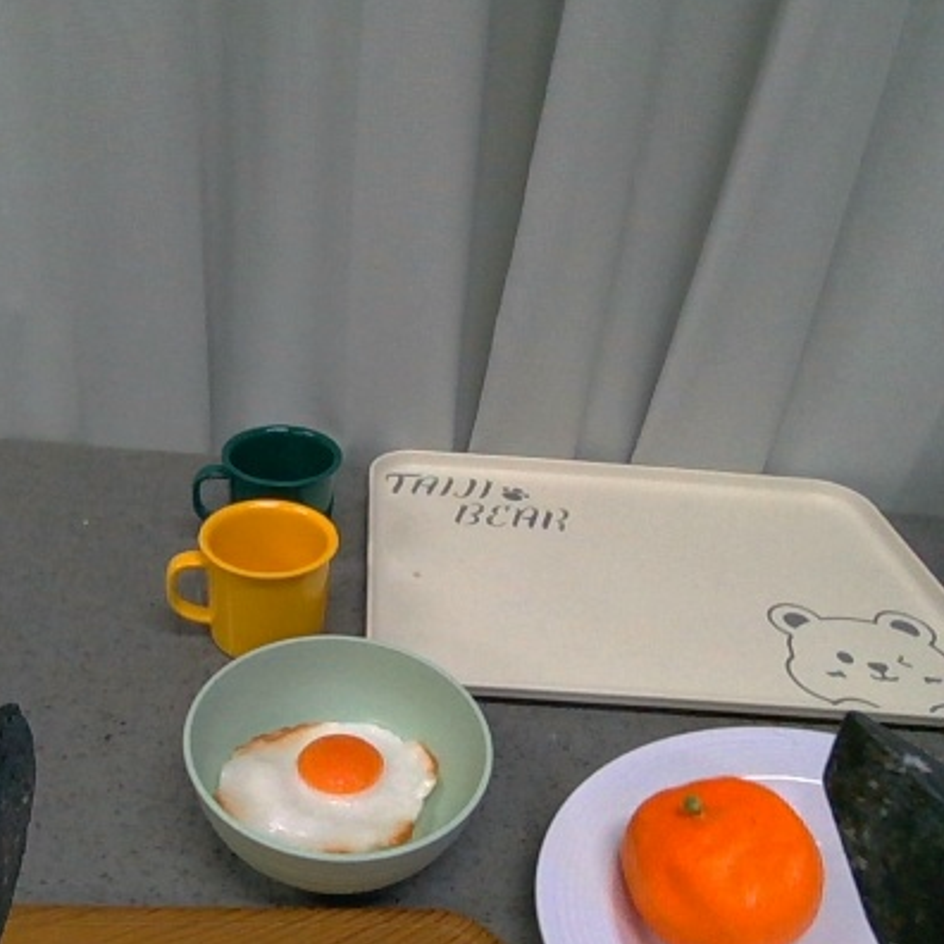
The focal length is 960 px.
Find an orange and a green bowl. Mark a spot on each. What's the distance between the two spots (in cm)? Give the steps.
Orange: at (721, 856), depth ≈ 36.6 cm
Green bowl: at (306, 678), depth ≈ 46.6 cm
Offset across the image ≈ 17.3 cm
Depth offset = 46.6 - 36.6 = 10.0 cm
Distance = √(offset across the image² + depth offset²) = √(17.3² + 10.0²) = 20.0 cm
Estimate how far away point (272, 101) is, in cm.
61.0
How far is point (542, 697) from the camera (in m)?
0.52
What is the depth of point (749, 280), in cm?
63.6
